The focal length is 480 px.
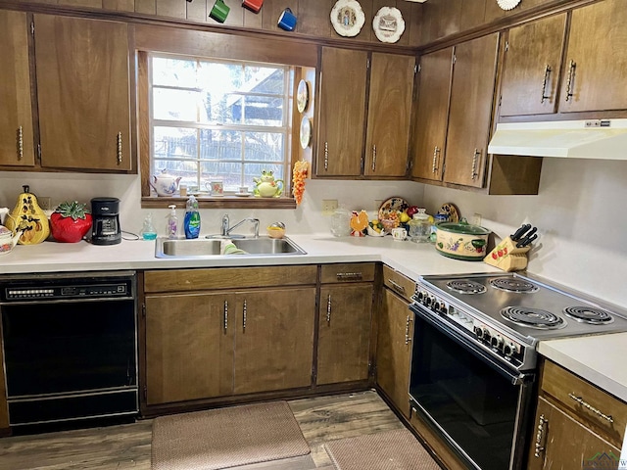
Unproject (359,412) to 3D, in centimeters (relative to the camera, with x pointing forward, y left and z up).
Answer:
(284, -27, -105)

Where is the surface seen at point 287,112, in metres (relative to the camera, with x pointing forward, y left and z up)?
(3.33, 0.18, 0.85)

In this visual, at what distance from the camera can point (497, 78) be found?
2.41m

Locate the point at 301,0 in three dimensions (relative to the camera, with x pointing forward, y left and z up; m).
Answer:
(2.85, 0.07, 1.39)

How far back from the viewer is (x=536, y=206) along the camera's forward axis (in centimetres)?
256

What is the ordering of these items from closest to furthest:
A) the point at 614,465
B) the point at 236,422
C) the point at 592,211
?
the point at 614,465 → the point at 592,211 → the point at 236,422

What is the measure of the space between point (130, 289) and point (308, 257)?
95cm

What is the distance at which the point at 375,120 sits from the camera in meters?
3.11

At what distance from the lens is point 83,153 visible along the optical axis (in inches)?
104

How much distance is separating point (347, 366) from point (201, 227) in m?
1.30

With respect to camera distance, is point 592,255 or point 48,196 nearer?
point 592,255

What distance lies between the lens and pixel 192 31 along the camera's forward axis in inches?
108

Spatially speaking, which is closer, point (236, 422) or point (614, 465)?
point (614, 465)

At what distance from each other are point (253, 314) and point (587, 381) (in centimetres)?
170

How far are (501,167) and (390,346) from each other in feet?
3.83

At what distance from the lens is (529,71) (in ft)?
7.24

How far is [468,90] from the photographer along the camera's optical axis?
2629 millimetres

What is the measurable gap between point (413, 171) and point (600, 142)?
4.98 feet

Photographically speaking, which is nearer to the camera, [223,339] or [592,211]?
[592,211]

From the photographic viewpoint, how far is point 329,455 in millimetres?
2432

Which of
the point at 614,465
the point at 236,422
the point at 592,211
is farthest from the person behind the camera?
the point at 236,422

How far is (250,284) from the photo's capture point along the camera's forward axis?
2678 mm

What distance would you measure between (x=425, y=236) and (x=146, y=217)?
5.99 ft
